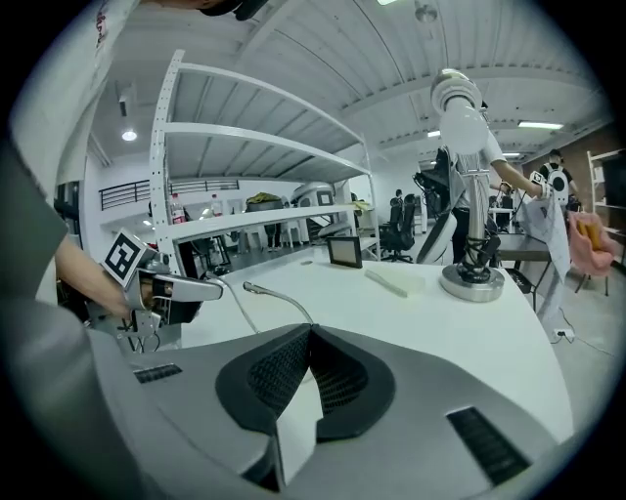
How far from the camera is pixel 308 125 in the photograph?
3.732 feet

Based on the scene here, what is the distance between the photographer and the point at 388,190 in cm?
431.6

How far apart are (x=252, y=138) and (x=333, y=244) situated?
64.4 centimetres

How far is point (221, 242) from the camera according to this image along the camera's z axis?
3.45m

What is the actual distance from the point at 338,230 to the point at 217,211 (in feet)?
3.95

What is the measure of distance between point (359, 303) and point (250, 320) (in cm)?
23.9

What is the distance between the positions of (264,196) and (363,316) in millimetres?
1027

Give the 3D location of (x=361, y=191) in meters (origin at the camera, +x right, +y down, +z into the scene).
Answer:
(1.685, -1.984, 4.788)

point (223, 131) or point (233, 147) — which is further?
point (233, 147)

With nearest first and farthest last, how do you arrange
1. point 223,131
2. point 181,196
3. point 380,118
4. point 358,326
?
point 358,326 < point 223,131 < point 380,118 < point 181,196

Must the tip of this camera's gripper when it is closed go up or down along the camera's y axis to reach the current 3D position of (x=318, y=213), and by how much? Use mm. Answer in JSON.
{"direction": "up", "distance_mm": 286}

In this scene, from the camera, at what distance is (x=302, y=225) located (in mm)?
4251

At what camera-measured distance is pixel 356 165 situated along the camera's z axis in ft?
4.50

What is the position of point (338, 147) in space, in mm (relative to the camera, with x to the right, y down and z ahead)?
(341, -1320, 1690)

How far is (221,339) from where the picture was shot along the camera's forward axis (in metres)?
0.23

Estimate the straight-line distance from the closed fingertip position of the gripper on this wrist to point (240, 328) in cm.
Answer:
24.4

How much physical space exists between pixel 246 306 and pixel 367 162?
6.299 ft

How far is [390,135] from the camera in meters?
2.97

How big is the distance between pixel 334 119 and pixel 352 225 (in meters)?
1.31

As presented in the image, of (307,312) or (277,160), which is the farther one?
(277,160)

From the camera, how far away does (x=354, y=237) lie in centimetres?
46.9

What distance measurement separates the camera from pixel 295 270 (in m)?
0.59

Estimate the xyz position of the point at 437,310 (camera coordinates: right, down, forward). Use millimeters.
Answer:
(228, 112, 211)

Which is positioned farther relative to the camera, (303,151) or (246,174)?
(246,174)

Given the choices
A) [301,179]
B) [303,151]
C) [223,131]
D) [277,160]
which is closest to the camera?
[223,131]

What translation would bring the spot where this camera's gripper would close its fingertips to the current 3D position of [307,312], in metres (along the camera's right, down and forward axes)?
(-0.004, 0.083, 0.191)

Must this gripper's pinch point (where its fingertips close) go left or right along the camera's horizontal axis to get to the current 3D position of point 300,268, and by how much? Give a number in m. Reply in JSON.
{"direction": "left", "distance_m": 0.043}
